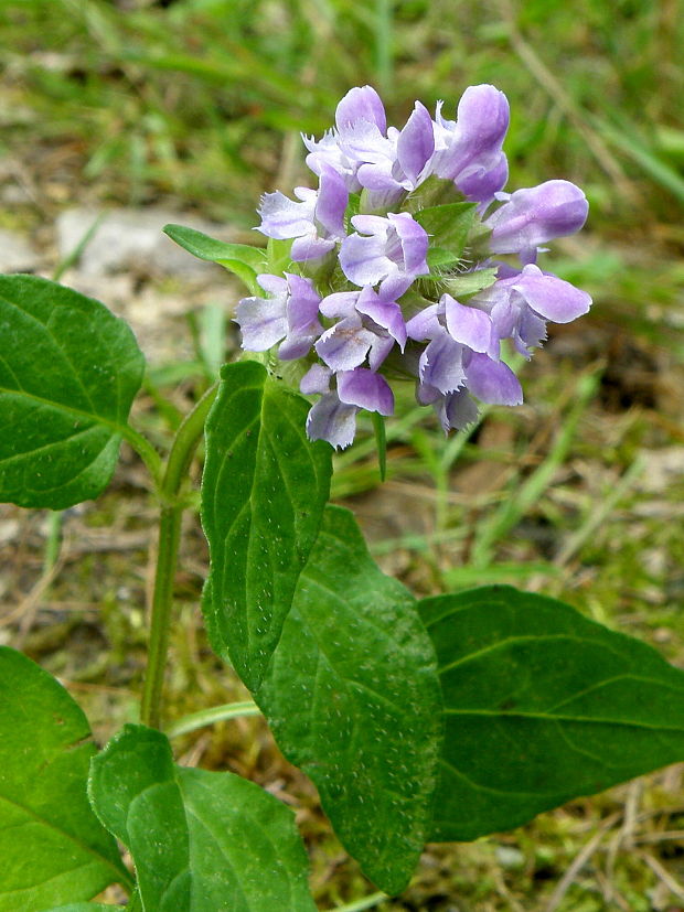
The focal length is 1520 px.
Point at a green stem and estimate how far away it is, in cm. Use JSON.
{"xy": [170, 556], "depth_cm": 15.7}
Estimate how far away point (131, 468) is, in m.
0.229
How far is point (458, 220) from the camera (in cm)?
13.9
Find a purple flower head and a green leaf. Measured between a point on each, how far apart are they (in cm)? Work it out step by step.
Purple flower head: at (398, 254), depth ≈ 13.6 cm
Green leaf: at (357, 701), depth ≈ 15.2 cm
Gap in the image plane ≈ 4.3 cm
Depth gap = 15.2 − 13.6 = 1.6 cm
Straight-line distance = √(gap in the image plane² + depth gap²) = √(4.3² + 1.6²) = 4.6 cm
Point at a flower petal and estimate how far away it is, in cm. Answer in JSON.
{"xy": [537, 216], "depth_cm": 14.2}
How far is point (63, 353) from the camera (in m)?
0.152
